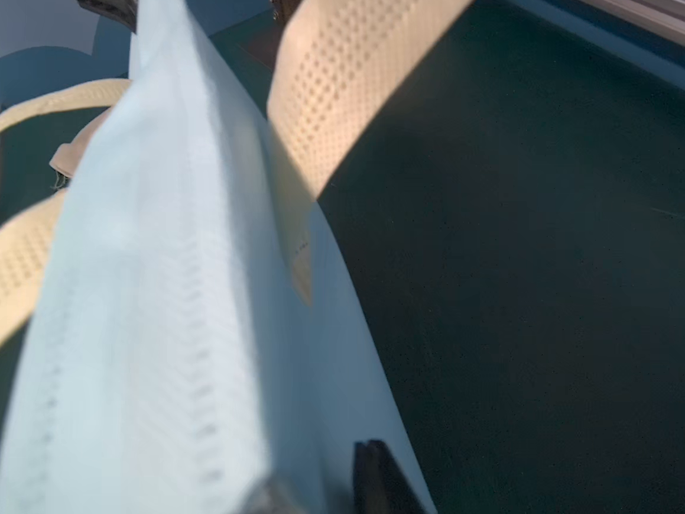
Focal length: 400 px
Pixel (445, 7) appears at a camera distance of 7.8 cm.
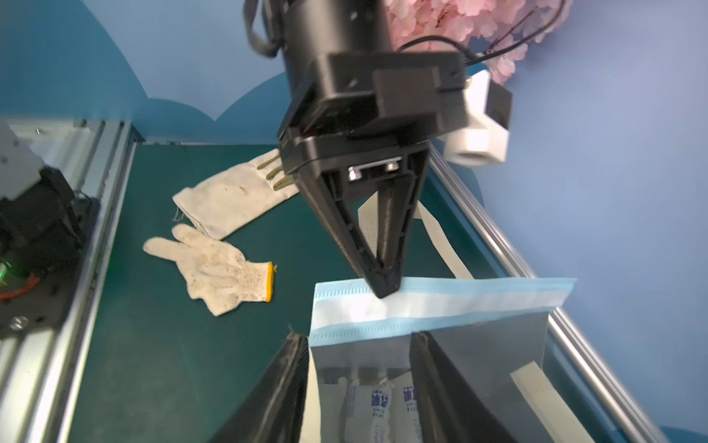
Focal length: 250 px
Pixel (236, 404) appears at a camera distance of 31.7 cm.
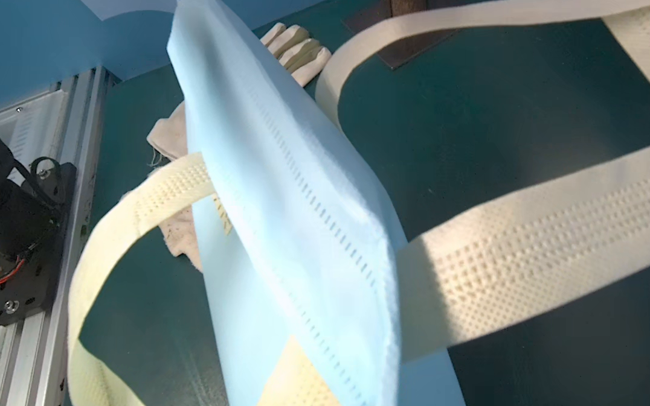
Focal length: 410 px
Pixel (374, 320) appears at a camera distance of 8.9 cm.
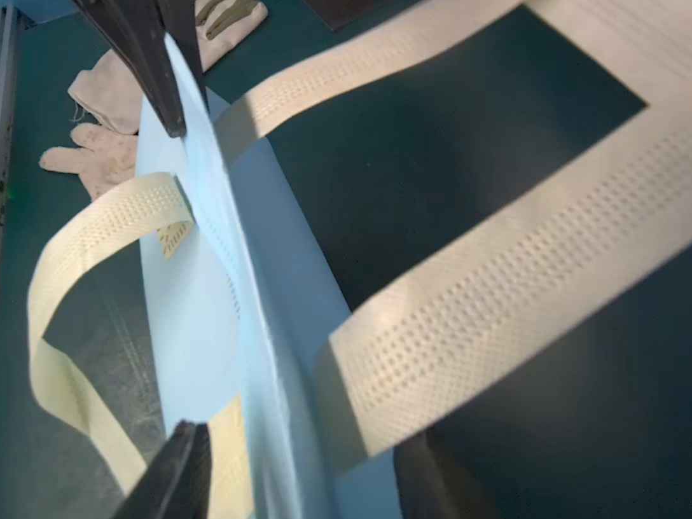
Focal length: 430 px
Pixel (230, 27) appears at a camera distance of 49.2 cm.
